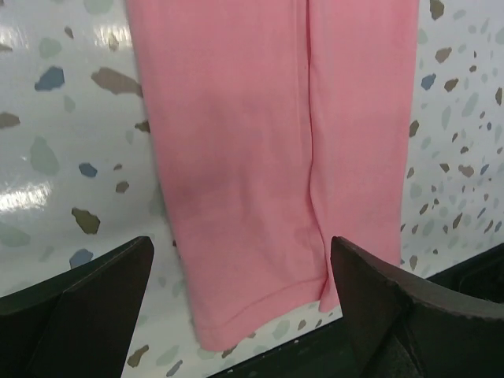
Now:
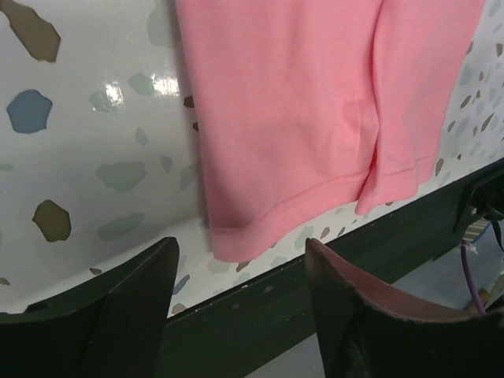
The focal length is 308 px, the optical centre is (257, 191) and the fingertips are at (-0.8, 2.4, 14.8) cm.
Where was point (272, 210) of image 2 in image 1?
[244, 309]
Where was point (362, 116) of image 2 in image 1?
[310, 239]
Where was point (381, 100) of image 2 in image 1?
[324, 226]
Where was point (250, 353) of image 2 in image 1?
out of view
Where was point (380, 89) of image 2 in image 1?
[321, 220]
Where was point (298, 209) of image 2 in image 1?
[269, 307]
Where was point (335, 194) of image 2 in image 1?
[301, 295]
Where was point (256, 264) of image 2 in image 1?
[239, 351]
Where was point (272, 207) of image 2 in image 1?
[244, 307]
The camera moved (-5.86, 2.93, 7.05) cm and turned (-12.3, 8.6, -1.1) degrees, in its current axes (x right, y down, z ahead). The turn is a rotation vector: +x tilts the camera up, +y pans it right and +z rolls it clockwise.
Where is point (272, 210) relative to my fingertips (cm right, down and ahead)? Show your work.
Match in image 1: (244, 309)
Lens distortion: small
Corrected for the turn = (244, 309) rotated by (12.3, -8.6, 1.1) degrees = (197, 239)
Shift in x = 197 - 272 = -75 px
Pixels from centre = 197 - 257 = -60 px
Depth = (focal length * move right - pixels from centre * move ahead) / shift = (308 * (-5.86) - (-60) * 7.05) / (-75) = (-1804.88 - (-423)) / (-75) = -1381.88 / (-75) = 18.4 cm
Right of the camera = (x - centre x) * depth / focal length = (272 - 257) * 18.4 / 308 = 0.9 cm
Down from the camera = (y - centre y) * depth / focal length = (210 - 191) * 18.4 / 308 = 1.1 cm
From the fingertips = (right, down, depth) - fingertips = (0.9, 1.1, 18.4) - (-0.8, 2.4, 14.8) = (1.7, -1.3, 3.6) cm
Between the fingers? no
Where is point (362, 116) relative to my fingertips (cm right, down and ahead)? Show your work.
Match in image 1: (310, 239)
Lens distortion: small
Corrected for the turn = (310, 239) rotated by (12.3, -8.6, 1.1) degrees = (263, 173)
Shift in x = 263 - 362 = -99 px
Pixels from centre = 263 - 257 = 6 px
Depth = (focal length * move right - pixels from centre * move ahead) / shift = (308 * (-5.86) - 6 * 7.05) / (-99) = (-1804.88 - 42.3) / (-99) = -1847.18 / (-99) = 18.7 cm
Right of the camera = (x - centre x) * depth / focal length = (362 - 257) * 18.7 / 308 = 6.4 cm
Down from the camera = (y - centre y) * depth / focal length = (116 - 191) * 18.7 / 308 = -4.6 cm
From the fingertips = (right, down, depth) - fingertips = (6.4, -4.6, 18.7) - (-0.8, 2.4, 14.8) = (7.2, -7.0, 3.9) cm
Between the fingers? no
